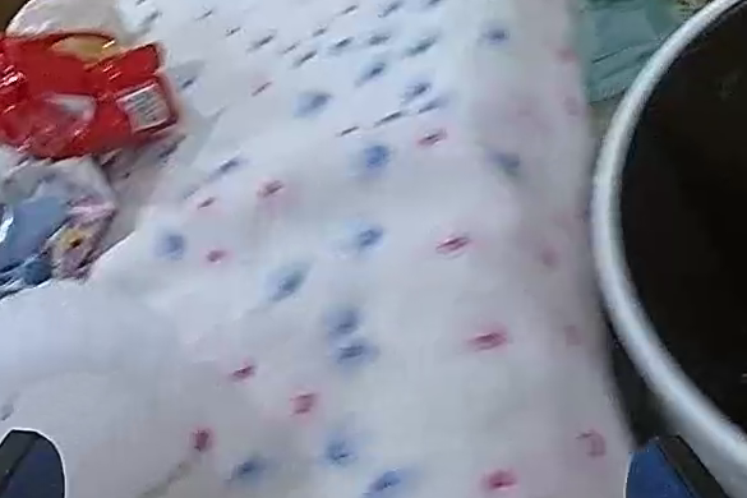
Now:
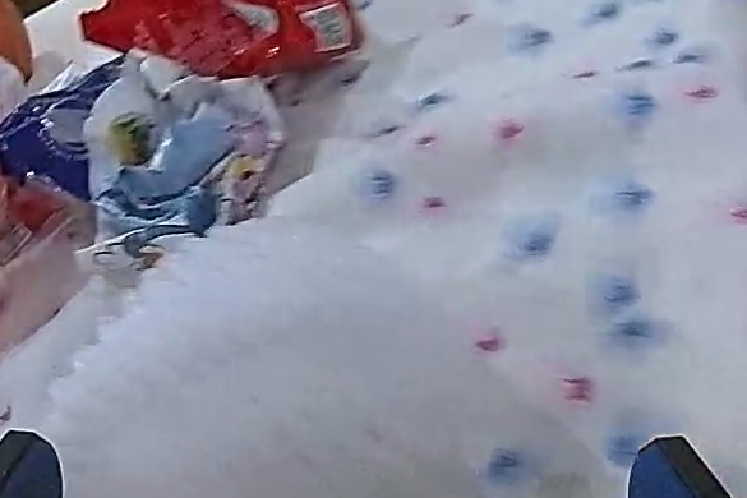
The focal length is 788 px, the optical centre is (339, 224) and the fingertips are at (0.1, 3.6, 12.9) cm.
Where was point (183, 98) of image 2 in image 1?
[23, 181]
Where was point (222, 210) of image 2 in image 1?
[55, 274]
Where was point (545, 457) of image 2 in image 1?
[276, 462]
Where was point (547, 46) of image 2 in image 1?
[324, 107]
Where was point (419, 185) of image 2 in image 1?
[203, 242]
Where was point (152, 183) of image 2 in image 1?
out of view
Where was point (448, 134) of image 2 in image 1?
[225, 196]
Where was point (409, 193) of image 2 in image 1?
[196, 249]
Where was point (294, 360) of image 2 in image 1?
[65, 401]
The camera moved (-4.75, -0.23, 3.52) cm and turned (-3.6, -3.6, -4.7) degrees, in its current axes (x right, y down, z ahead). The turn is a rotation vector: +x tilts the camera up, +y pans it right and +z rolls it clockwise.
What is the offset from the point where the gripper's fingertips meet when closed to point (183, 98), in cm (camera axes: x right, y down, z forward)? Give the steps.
Match in image 1: (23, 181)
Lens distortion: too large to triangulate
Depth by eye ≈ 24.1 cm
Right of the camera = (x - centre x) * depth / focal length = (183 - 339) * 24.1 / 788 = -4.8 cm
Down from the camera = (y - centre y) * depth / focal length = (98 - 224) * 24.1 / 788 = -3.9 cm
Offset = (right, down, depth) - fingertips = (-4.8, -3.9, 24.1) - (0.1, 3.6, 12.9) = (-4.9, -7.5, 11.2) cm
Would closing now pinch that exact spot? no
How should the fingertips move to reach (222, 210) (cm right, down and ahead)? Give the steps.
Match in image 1: (55, 274)
Lens distortion: too large to triangulate
Depth by eye ≈ 23.0 cm
Right of the camera = (x - centre x) * depth / focal length = (222 - 339) * 23.0 / 788 = -3.4 cm
Down from the camera = (y - centre y) * depth / focal length = (210 - 224) * 23.0 / 788 = -0.4 cm
Offset = (right, down, depth) - fingertips = (-3.4, -0.4, 23.0) - (0.1, 3.6, 12.9) = (-3.5, -4.0, 10.1) cm
Would closing now pinch that exact spot? no
